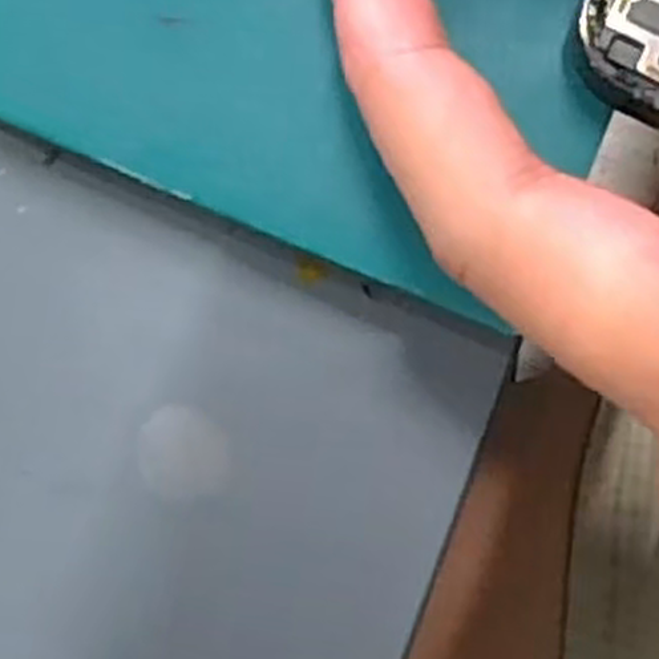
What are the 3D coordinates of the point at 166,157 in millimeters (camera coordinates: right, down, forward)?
(-26, -27, 165)

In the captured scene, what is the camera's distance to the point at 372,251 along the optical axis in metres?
0.159

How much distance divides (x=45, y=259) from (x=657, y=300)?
0.342ft

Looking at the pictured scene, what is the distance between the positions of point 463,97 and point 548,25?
33mm

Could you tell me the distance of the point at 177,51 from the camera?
0.544 feet

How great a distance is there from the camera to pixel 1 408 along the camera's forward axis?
0.180 metres

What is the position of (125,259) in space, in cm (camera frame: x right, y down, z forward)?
(-3.5, -1.2, 18.1)

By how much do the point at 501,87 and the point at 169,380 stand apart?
0.073m

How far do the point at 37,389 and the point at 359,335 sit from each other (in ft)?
0.182

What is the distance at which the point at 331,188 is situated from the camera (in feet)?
0.525

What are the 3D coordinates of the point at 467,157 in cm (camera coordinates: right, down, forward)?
(1.8, -2.2, 13.5)

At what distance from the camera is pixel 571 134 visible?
160mm

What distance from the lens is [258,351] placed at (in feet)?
0.582

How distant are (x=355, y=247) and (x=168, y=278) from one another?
0.123 feet

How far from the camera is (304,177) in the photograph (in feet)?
0.528

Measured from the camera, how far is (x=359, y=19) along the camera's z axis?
14.4 centimetres

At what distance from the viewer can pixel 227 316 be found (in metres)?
0.178
